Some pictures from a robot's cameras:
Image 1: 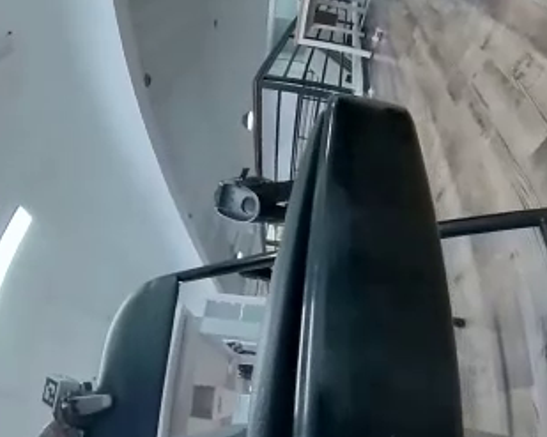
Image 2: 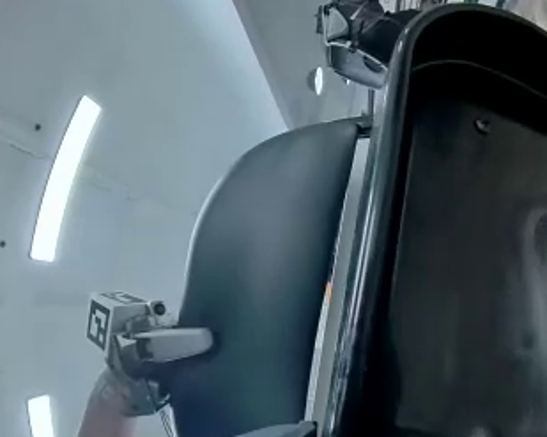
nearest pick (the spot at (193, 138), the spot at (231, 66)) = The spot at (231, 66)
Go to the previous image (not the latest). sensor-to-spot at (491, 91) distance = 54.0 cm
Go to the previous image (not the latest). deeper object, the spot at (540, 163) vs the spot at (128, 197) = The spot at (128, 197)
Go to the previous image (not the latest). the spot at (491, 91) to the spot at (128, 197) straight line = 410.1 cm
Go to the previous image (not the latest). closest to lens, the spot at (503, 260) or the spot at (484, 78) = The spot at (503, 260)
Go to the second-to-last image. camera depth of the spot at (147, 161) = 323.6 cm
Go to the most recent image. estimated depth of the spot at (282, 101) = 371.2 cm
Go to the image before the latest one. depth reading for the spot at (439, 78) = 86.5 cm
